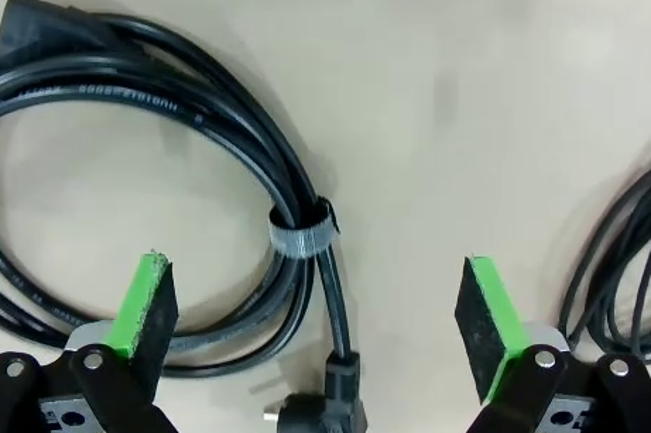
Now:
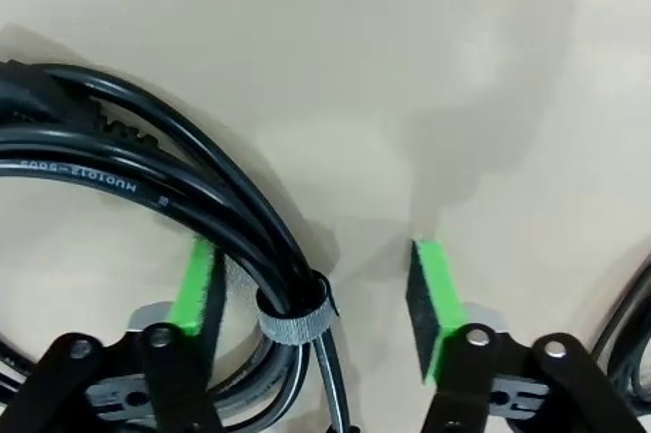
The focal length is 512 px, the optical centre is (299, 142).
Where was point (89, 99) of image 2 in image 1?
[134, 42]
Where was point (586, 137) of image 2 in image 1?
[548, 82]
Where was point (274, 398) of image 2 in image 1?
[282, 323]
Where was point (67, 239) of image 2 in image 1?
[103, 170]
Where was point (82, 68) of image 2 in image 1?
[130, 16]
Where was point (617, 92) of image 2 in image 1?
[573, 44]
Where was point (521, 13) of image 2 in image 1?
out of view
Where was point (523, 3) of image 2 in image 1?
out of view
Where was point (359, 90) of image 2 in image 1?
[356, 37]
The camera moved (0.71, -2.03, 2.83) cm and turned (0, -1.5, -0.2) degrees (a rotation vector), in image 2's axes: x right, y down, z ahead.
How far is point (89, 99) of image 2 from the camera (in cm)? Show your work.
Match in image 1: (134, 42)
Lens distortion: too large to triangulate
Estimated depth ≈ 12.5 cm
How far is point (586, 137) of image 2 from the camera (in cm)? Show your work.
Match in image 1: (548, 82)
Lens distortion: too large to triangulate
Estimated depth ≈ 14.3 cm
